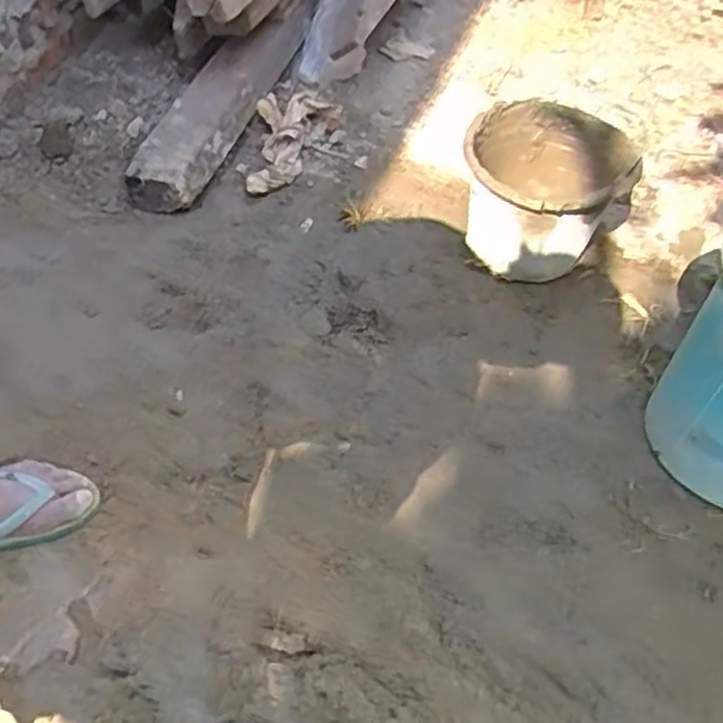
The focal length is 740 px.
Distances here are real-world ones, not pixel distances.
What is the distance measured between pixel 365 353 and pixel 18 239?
67.8 centimetres

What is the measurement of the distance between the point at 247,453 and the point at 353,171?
0.700 m

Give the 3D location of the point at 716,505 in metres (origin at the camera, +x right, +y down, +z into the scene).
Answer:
(0.519, 0.211, 1.088)

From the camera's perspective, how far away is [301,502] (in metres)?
1.048

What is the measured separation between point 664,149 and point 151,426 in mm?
1216

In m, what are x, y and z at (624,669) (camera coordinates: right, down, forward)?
(0.328, 0.383, 0.928)

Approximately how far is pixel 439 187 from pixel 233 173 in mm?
407

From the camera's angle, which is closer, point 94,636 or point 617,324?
point 94,636

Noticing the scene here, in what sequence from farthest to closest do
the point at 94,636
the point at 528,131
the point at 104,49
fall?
1. the point at 104,49
2. the point at 528,131
3. the point at 94,636

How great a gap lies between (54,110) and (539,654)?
55.21 inches

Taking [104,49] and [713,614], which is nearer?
[713,614]

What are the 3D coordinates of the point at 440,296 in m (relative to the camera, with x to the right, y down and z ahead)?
(0.139, -0.114, 1.307)

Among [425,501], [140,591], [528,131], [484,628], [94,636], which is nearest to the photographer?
[94,636]

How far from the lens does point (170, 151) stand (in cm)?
138.9

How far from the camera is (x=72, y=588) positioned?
2.756 feet

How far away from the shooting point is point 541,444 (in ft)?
3.693

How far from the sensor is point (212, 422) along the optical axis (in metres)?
1.119

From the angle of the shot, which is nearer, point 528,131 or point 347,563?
point 347,563

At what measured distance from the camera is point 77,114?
5.144 feet

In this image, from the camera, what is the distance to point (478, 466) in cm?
110.0

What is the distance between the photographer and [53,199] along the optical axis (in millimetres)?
1439

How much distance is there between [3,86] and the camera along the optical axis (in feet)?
5.074

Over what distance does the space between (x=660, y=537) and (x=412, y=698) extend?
1.739ft
